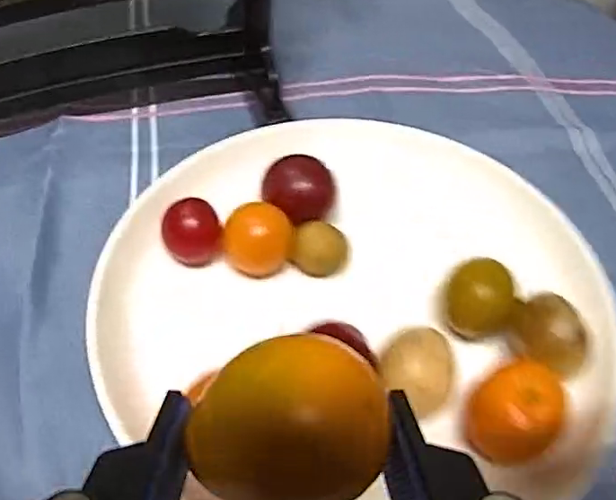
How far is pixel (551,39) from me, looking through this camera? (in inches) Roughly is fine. Maybe 18 in.
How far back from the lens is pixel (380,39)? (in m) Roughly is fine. Around 0.43 m.
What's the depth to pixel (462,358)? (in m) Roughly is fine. 0.26 m from the camera.
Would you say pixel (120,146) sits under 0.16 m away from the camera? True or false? False.
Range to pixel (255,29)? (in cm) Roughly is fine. It's 35 cm away.
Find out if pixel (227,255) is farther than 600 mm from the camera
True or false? False.
